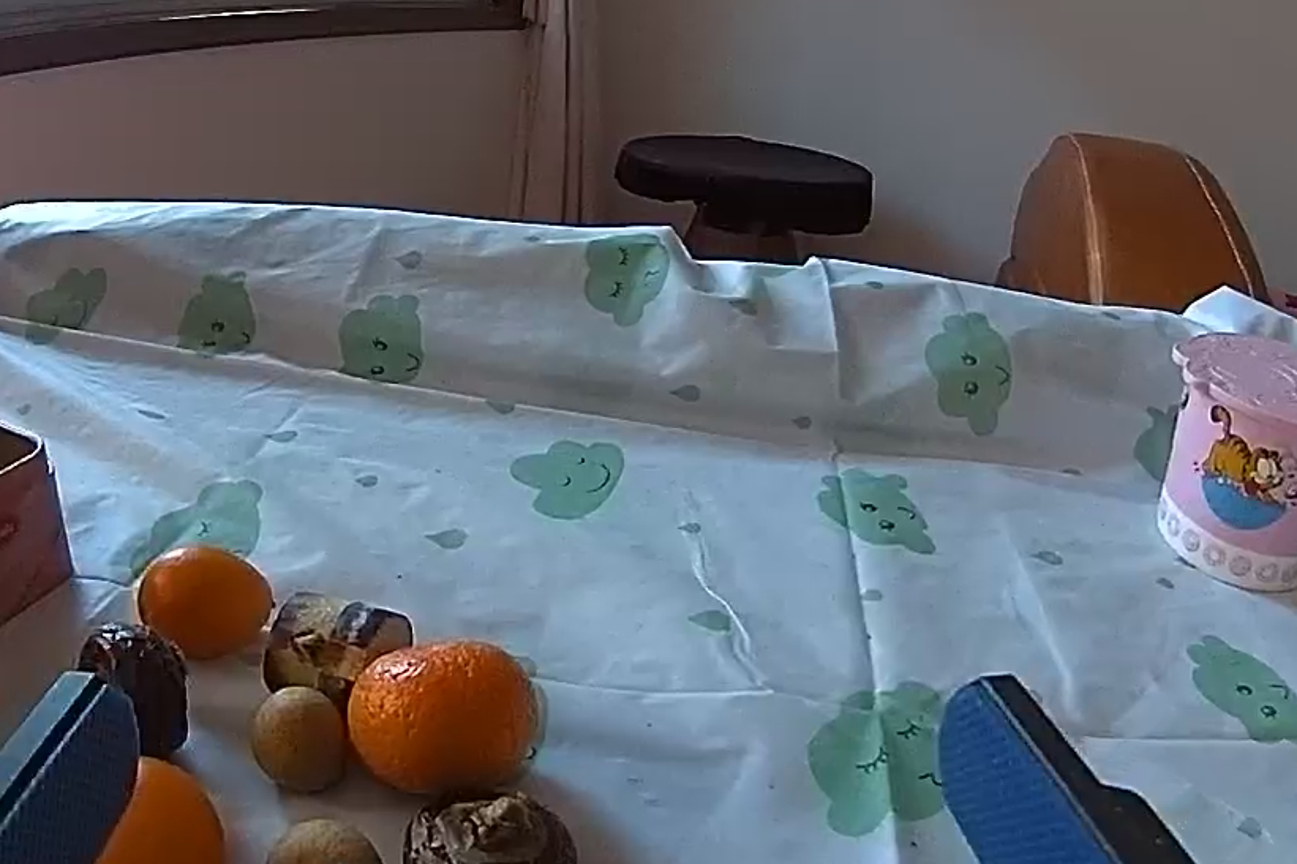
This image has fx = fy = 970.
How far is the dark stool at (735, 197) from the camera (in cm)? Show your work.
True span ≈ 54.4 cm
Endpoints: (627, 191), (870, 206)
Span in the image = √((870 - 627)² + (206 - 191)²) = 243 px
Depth = focal length × true span / span in the image = 970 × 54.4 / 243 = 217.2 cm
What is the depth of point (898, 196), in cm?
236.8
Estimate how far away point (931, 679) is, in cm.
27.5
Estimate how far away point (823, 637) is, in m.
0.29
